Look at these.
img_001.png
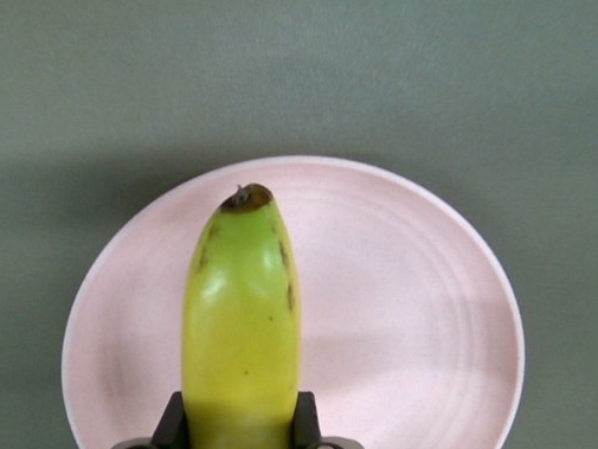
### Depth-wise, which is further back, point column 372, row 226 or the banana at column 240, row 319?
Point column 372, row 226.

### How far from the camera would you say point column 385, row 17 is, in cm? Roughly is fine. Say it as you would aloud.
Nineteen centimetres.

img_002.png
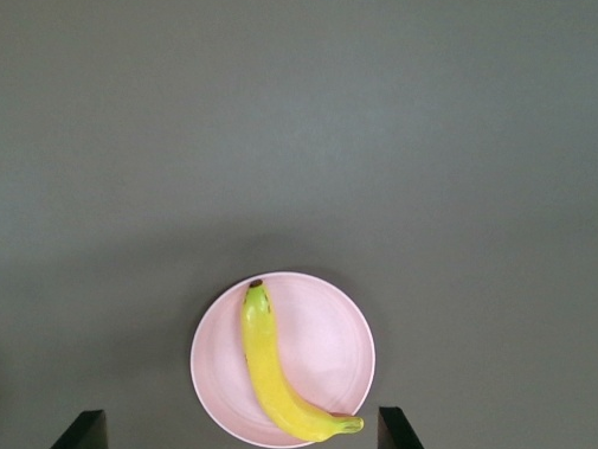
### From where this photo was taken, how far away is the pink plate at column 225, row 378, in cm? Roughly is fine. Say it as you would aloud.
Forty-nine centimetres.

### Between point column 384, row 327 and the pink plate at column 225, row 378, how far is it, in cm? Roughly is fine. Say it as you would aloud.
Eighteen centimetres.

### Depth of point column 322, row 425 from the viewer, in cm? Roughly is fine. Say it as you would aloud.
Forty-seven centimetres.

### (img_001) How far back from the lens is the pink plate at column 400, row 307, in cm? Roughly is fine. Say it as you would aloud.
Twenty-one centimetres.

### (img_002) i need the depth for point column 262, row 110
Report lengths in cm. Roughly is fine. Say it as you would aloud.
Forty-eight centimetres.

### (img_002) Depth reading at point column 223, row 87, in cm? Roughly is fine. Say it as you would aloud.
Forty-seven centimetres.

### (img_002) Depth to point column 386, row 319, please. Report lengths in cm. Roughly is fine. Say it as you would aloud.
Fifty-one centimetres.

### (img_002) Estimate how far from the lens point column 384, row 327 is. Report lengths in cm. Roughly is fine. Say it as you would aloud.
Fifty-one centimetres.

